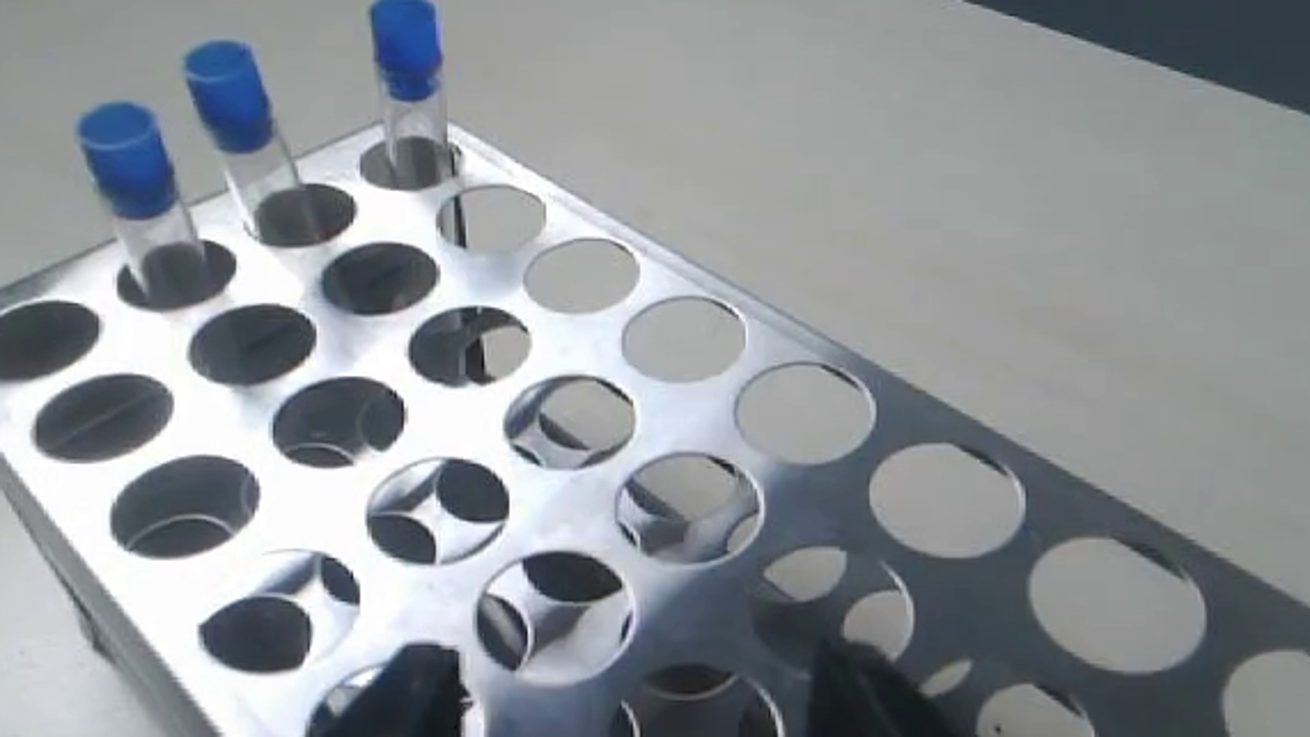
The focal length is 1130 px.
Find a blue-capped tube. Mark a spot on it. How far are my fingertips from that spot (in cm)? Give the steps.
Where the fingertips would meet: pixel (638, 721), depth ≈ 12.0 cm
Blue-capped tube: pixel (221, 67), depth ≈ 18.5 cm
Ahead = object depth - fingertip depth = 18.5 - 12.0 = 6.5 cm
Right of the fingertips ≈ -6.8 cm
Down from the fingertips ≈ -8.9 cm
Straight-line distance = √(ahead² + right² + down²) = √(6.5² + (-6.8)² + (-8.9)²) = 12.9 cm
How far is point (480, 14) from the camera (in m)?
0.50
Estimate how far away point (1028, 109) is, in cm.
42.2
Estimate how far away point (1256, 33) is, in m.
0.43
